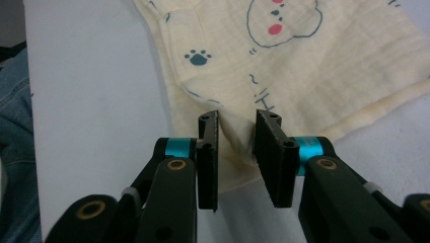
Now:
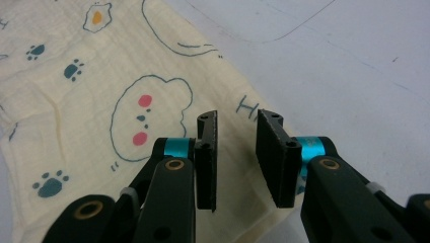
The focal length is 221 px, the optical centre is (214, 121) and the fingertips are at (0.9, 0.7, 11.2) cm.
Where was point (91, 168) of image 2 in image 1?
[230, 51]
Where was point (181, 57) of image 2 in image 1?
out of view
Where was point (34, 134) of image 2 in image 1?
[184, 20]
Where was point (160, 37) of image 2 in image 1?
out of view
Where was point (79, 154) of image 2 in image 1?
[218, 41]
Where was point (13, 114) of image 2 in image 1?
[161, 8]
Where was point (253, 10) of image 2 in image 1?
out of view
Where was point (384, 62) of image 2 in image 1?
out of view
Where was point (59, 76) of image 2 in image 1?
out of view
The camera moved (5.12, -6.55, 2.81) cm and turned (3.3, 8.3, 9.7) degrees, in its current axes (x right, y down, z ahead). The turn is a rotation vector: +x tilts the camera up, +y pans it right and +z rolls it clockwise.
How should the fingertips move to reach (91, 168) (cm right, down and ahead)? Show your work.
Same point in image 1: (230, 51)
Lens distortion: small
Without the rotation = (230, 51) rotated by (-3.3, -8.3, -9.7) degrees = (187, 66)
Disparity in y = 66 - 168 = -102 px
Pixels from centre = 66 - 121 = -55 px
Depth = (focal length * move down - pixels from centre * move ahead) / disparity = (221 * (-6.55) - (-55) * 2.81) / (-102) = (-1447.55 - (-154.55)) / (-102) = -1293 / (-102) = 12.7 cm
Right of the camera = (x - centre x) * depth / focal length = (91 - 214) * 12.7 / 221 = -7.1 cm
Down from the camera = (y - centre y) * depth / focal length = (168 - 121) * 12.7 / 221 = 2.7 cm
From the fingertips = (right, down, depth) - fingertips = (-7.1, 2.7, 12.7) - (0.9, 0.7, 11.2) = (-8.0, 2.0, 1.5) cm
Between the fingers? no
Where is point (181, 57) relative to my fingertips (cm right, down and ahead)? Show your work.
Same point in image 1: out of view, so can't triangulate
Estimated depth ~ 13.9 cm
Right of the camera = (x - centre x) * depth / focal length = (181 - 214) * 13.9 / 221 = -2.1 cm
Down from the camera = (y - centre y) * depth / focal length = (57 - 121) * 13.9 / 221 = -4.0 cm
From the fingertips = (right, down, depth) - fingertips = (-2.1, -4.0, 13.9) - (0.9, 0.7, 11.2) = (-3.0, -4.7, 2.7) cm
Between the fingers? no
